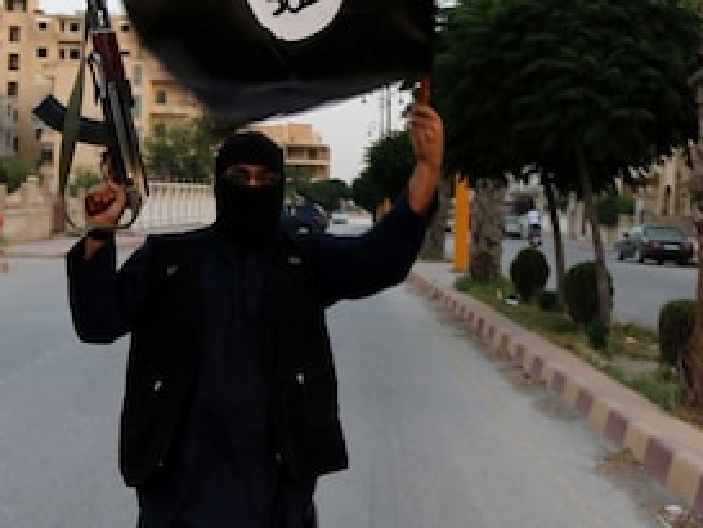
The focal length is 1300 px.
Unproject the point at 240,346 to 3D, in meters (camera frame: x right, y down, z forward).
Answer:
(-0.27, 0.19, 3.10)

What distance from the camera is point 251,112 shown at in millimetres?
2848

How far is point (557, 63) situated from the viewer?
14.0 metres

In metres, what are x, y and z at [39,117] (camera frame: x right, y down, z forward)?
(-0.76, -0.36, 3.12)

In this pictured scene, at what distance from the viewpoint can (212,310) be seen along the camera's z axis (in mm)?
3104

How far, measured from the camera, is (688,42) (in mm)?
14667

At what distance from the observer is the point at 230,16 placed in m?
2.89

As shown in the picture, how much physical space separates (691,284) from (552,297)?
10.5 m

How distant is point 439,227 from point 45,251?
13.9 meters

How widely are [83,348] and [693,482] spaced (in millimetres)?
8070

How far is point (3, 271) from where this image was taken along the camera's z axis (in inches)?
1278

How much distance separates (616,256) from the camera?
163ft

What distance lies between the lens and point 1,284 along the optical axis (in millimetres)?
26890

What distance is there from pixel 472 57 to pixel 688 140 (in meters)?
2.64

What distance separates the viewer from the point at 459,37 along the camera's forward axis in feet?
52.4

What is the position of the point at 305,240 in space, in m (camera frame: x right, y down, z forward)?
(-0.12, -0.06, 3.32)
